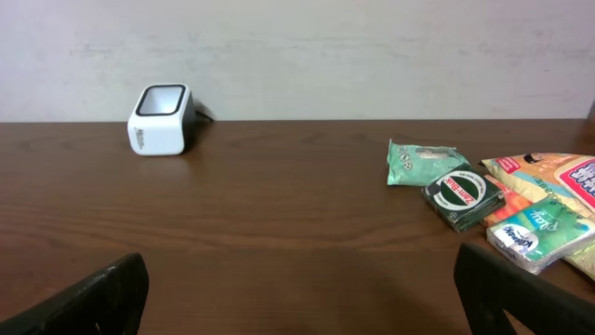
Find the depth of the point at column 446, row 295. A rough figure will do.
27 cm
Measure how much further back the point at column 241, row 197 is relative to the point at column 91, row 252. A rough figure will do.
8 cm
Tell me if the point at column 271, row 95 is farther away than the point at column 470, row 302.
Yes
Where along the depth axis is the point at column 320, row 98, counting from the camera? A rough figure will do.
60 cm
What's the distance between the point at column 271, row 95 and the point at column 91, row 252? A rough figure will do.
40 cm
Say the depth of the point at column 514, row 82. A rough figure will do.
58 cm
